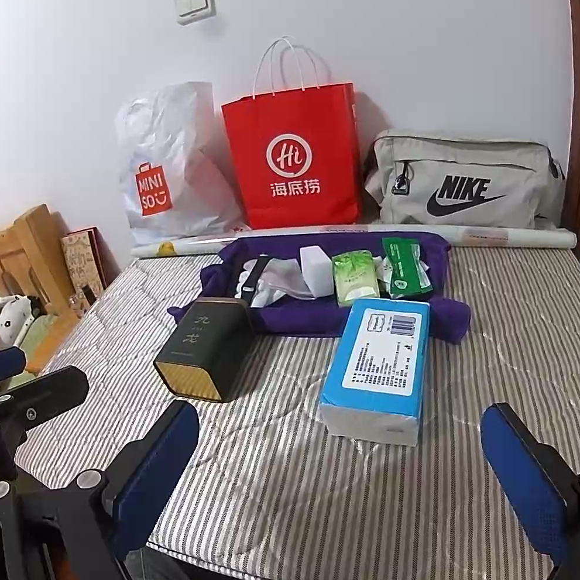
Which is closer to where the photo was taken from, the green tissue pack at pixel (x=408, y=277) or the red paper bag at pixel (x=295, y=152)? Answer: the green tissue pack
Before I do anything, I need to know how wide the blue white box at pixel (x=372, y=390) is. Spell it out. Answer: nine centimetres
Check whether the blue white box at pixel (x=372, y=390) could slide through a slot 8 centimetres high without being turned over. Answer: yes
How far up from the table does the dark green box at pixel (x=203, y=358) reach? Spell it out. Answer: six centimetres
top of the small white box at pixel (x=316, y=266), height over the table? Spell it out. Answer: seven centimetres
